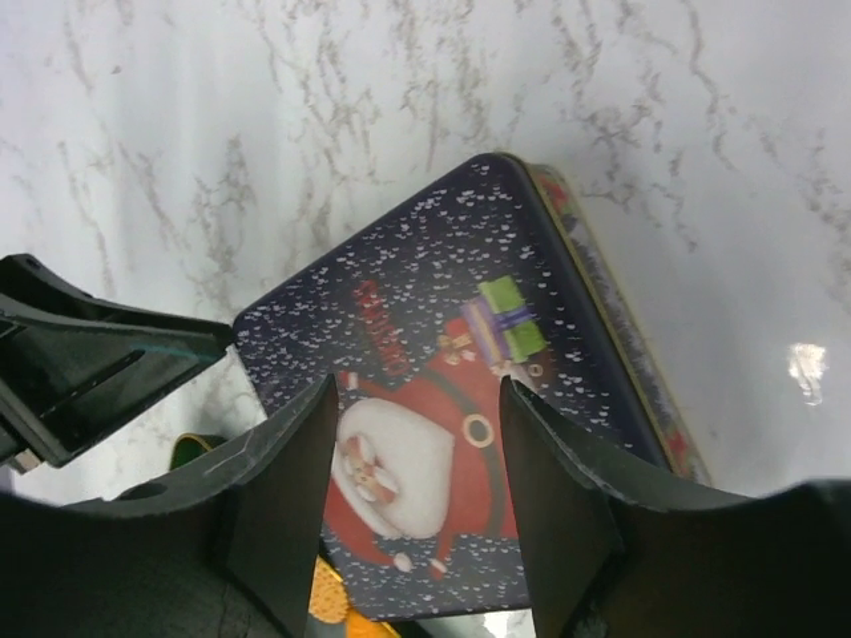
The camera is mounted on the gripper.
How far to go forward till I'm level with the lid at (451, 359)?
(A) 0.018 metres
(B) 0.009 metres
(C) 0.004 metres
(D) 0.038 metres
(D) 0.038 metres
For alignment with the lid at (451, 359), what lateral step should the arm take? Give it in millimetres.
right 13 millimetres
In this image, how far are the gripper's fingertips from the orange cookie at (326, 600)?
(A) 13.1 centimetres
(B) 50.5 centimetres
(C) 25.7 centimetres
(C) 25.7 centimetres
